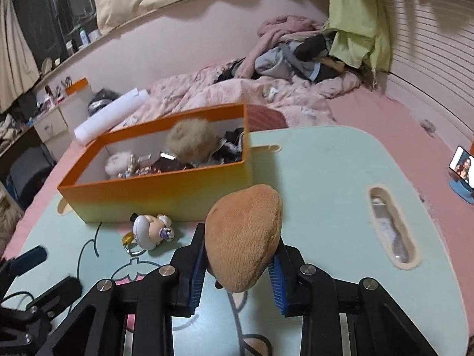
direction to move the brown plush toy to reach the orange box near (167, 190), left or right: left
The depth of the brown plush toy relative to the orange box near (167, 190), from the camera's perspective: closer.
